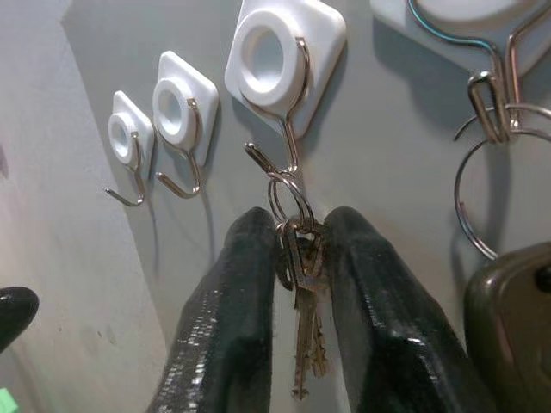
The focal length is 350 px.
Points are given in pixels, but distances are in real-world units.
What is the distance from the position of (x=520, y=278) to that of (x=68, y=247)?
1.546 ft

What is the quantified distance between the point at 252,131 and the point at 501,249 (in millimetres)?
84

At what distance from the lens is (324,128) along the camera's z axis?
4.10 inches

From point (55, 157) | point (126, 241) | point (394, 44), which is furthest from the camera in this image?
point (55, 157)

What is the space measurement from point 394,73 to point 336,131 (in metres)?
0.02

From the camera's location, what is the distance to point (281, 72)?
105mm

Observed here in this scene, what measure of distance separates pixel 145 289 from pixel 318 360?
18.2 centimetres

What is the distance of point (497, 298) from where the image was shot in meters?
0.07

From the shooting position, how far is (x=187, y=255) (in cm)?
19.3

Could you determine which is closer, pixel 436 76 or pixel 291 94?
pixel 436 76

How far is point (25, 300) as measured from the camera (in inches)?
5.90

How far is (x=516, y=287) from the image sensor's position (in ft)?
0.21

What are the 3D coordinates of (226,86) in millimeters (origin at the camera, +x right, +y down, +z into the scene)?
(-18, -43, 129)

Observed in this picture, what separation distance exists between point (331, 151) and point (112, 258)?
0.27m

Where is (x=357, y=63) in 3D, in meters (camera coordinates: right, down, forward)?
(0.022, -0.037, 0.092)

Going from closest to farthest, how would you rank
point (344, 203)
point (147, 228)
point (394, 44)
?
point (394, 44), point (344, 203), point (147, 228)

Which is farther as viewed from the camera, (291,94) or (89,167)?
(89,167)

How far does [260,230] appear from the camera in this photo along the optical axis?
0.284 feet

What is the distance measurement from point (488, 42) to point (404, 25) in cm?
2.0

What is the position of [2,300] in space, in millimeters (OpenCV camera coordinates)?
(-112, 40, 142)

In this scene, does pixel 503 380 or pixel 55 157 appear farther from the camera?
pixel 55 157

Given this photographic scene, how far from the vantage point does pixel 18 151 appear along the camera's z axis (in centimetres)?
44.8

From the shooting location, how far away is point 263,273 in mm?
69
